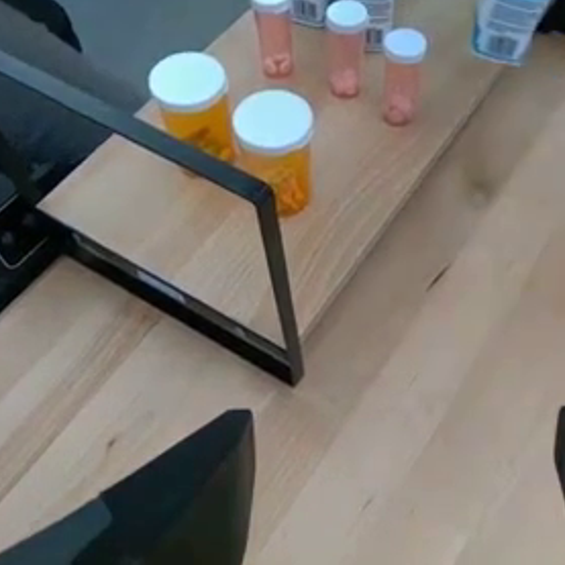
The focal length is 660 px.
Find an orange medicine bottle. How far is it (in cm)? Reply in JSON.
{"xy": [404, 39], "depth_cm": 41.9}
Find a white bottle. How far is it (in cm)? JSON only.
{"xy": [508, 25], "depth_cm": 43.0}
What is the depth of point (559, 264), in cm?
46.6
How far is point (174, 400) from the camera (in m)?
0.411
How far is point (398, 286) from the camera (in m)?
0.454
